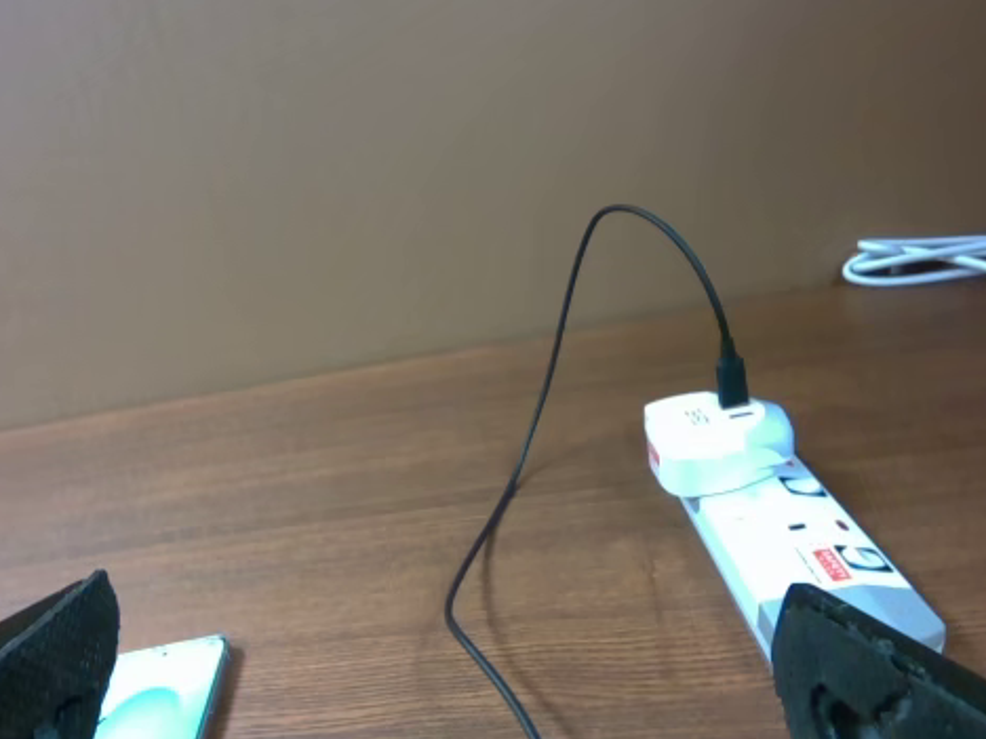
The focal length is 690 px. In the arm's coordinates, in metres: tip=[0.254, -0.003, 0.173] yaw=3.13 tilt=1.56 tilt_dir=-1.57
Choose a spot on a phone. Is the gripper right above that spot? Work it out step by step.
Phone: pixel (165, 678)
Where the gripper would land: below the picture
Offset right in the picture ≈ -0.181 m
Offset up in the picture ≈ 0.166 m
Picture right, in the arm's axes = (cos(yaw), sin(yaw)) = (cos(3.13), sin(3.13)) = (-1.000, 0.012)
Picture up, in the arm's axes = (-sin(yaw), cos(yaw)) = (-0.012, -1.000)
Move = offset right × picture right + offset up × picture up = -0.181 × (-1.000, 0.012) + 0.166 × (-0.012, -1.000) = (0.179, -0.168) m
New position = tip + move = (0.254, -0.003) + (0.179, -0.168) = (0.433, -0.171) m
Distance to move = √(0.179² + (-0.168)²) = 0.245 m
Lined up (within 0.02 m)? 0.245 ≥ 0.02, so no
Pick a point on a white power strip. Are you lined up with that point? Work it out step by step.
White power strip: pixel (782, 537)
Where the gripper would land: below the picture
Offset right in the picture ≈ 0.124 m
Offset up in the picture ≈ 0.178 m
Picture right, in the arm's axes = (cos(yaw), sin(yaw)) = (cos(3.13), sin(3.13)) = (-1.000, 0.012)
Picture up, in the arm's axes = (-sin(yaw), cos(yaw)) = (-0.012, -1.000)
Move = offset right × picture right + offset up × picture up = 0.124 × (-1.000, 0.012) + 0.178 × (-0.012, -1.000) = (-0.126, -0.177) m
New position = tip + move = (0.254, -0.003) + (-0.126, -0.177) = (0.128, -0.180) m
Distance to move = √((-0.126)² + (-0.177)²) = 0.217 m
Lined up (within 0.02 m)? 0.217 ≥ 0.02, so no
